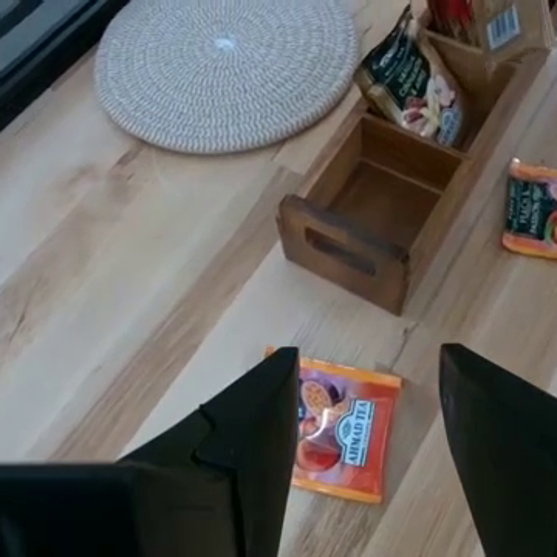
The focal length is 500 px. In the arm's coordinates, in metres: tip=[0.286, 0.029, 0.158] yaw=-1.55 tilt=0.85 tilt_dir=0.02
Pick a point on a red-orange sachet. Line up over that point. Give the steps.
Red-orange sachet: pixel (342, 438)
Where the gripper would land: (349, 475)
Offset right in the image ≈ -0.003 m
Offset up in the image ≈ 0.018 m
Image right, in the arm's axes = (cos(yaw), sin(yaw)) = (cos(-1.55), sin(-1.55)) = (0.021, -1.000)
Image up, in the arm's axes = (-sin(yaw), cos(yaw)) = (1.000, 0.021)
Move = offset right · image right + offset up · image up = -0.003 · (0.021, -1.000) + 0.018 · (1.000, 0.021) = (0.018, 0.003) m
Goal = tip + move = (0.286, 0.029) + (0.018, 0.003) = (0.304, 0.032) m
Distance to move = √(0.018² + 0.003²) = 0.018 m
Lined up already (within 0.02 m)? 0.018 < 0.02, so yes
